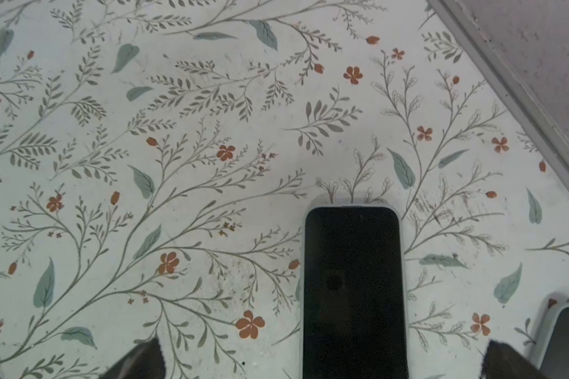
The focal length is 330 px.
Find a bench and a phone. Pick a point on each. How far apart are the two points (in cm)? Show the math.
Bench: at (57, 115), depth: about 29.0 cm
Phone: at (355, 329), depth: about 23.1 cm
Difference in the image plane: about 29.3 cm
Depth difference = 29.0 - 23.1 = 5.9 cm
Total distance = sqrt(difference in the image plane^2 + depth difference^2) = sqrt(29.3^2 + 5.9^2) = 29.9 cm
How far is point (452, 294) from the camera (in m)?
0.244
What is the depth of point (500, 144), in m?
0.278
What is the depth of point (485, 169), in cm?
27.2
